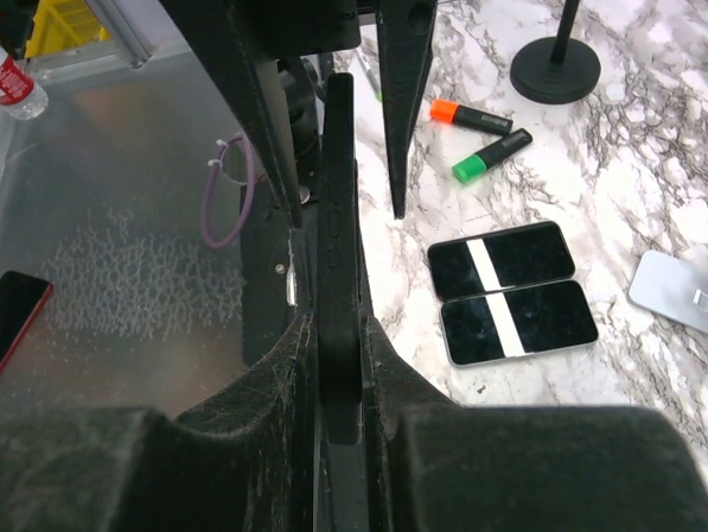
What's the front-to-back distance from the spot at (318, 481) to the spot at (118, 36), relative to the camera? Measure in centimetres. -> 29.4 centimetres
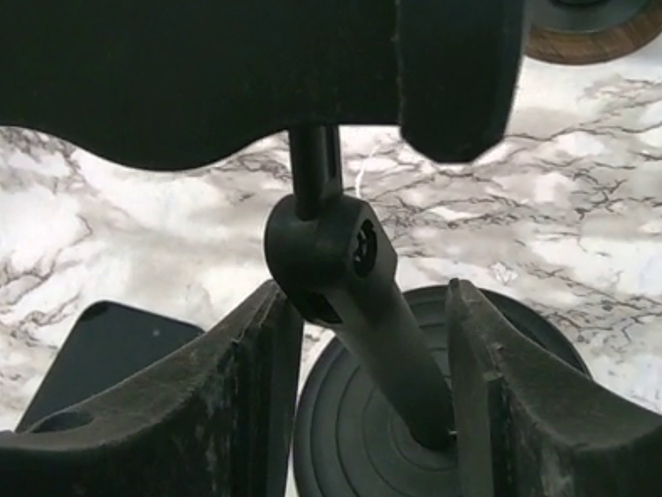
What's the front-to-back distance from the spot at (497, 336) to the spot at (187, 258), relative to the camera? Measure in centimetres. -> 21.4 centimetres
